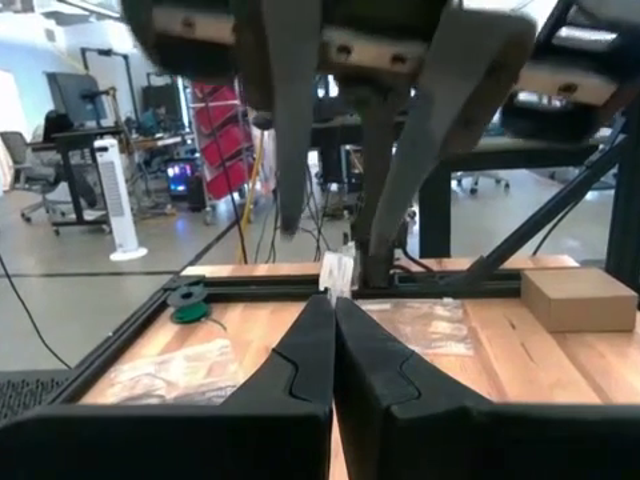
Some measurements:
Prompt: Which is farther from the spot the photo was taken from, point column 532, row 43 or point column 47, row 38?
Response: Point column 47, row 38

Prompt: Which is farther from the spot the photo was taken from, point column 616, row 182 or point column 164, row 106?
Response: Point column 164, row 106

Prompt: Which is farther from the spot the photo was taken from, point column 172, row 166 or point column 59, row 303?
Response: Point column 172, row 166

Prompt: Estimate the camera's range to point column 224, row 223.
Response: 415 centimetres

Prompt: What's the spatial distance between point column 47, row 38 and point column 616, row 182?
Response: 586 centimetres

